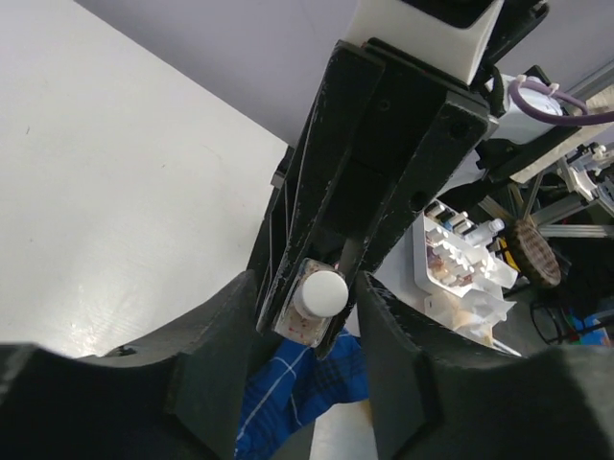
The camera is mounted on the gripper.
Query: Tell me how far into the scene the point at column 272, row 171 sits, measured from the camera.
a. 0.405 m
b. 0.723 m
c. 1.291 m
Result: b. 0.723 m
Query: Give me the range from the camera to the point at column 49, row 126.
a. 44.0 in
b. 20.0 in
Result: b. 20.0 in
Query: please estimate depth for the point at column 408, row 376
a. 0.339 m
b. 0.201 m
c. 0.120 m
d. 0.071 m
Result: d. 0.071 m
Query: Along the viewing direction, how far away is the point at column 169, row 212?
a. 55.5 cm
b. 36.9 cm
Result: a. 55.5 cm
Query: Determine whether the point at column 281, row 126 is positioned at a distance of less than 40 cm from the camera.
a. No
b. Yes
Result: a. No
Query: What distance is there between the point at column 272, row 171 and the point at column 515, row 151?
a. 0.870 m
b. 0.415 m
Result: b. 0.415 m
